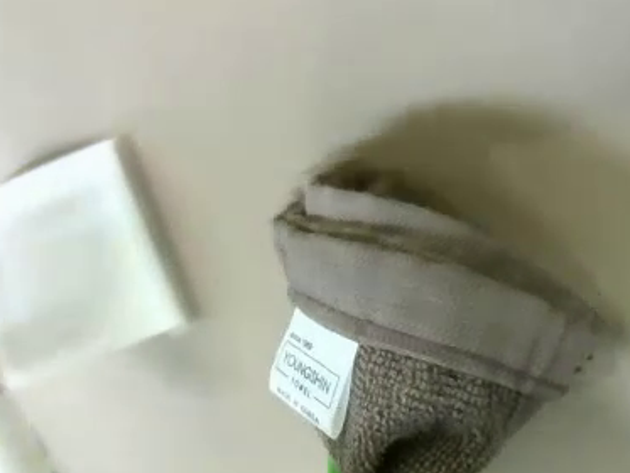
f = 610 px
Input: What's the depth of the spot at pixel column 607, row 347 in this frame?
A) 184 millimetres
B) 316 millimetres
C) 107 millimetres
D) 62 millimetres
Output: A
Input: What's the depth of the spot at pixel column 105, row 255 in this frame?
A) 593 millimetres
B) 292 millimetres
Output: B
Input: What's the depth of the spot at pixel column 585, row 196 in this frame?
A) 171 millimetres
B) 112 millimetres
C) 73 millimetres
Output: A
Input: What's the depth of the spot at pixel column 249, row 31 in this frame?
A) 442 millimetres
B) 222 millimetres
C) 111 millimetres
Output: B
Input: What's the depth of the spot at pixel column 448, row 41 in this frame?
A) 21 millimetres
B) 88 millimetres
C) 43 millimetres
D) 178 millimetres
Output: D
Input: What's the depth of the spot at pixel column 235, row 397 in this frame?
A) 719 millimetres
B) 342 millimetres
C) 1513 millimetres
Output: B
